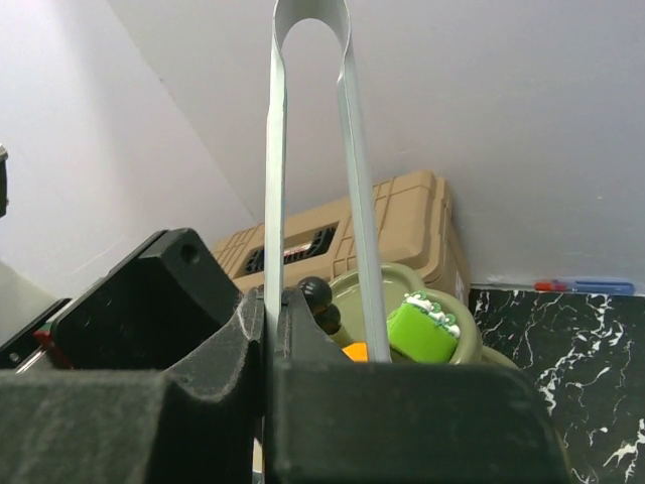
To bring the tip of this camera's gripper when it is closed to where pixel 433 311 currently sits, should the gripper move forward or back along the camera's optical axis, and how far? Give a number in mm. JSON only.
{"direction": "forward", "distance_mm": 153}

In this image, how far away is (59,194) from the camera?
70.3cm

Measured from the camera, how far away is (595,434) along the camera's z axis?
0.458 metres

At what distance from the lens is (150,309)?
0.511ft

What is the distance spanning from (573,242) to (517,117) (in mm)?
188

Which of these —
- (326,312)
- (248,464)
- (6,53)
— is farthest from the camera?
(6,53)

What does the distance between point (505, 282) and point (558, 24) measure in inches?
14.50

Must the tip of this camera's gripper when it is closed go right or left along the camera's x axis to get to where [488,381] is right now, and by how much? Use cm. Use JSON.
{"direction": "right", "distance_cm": 2.9}

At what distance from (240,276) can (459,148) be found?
0.368 metres

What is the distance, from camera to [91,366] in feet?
0.442

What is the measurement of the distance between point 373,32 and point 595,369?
49.9 cm

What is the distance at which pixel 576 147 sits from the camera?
0.531m

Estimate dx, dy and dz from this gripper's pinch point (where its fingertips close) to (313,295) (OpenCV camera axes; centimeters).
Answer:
(1.0, 2.0, 16.9)

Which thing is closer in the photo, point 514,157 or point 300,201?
point 514,157

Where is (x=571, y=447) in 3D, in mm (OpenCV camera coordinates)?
(255, 211, 457)

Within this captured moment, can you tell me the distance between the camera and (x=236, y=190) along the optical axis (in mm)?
954

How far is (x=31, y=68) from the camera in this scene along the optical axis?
684 millimetres

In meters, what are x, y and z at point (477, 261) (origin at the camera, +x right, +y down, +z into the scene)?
(0.249, 0.032, 0.721)

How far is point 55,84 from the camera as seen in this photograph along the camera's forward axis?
0.709 m

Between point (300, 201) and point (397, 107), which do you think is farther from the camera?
point (300, 201)

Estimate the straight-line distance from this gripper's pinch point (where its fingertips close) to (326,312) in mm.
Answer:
182

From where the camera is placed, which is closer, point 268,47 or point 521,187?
point 521,187

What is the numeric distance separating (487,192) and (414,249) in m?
0.208

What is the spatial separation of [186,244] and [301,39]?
0.578 m

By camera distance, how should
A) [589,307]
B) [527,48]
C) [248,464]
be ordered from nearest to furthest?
1. [248,464]
2. [527,48]
3. [589,307]

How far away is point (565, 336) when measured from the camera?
0.566 metres

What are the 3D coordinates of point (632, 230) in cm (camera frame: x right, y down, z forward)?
(37.4, -1.4, 54.6)
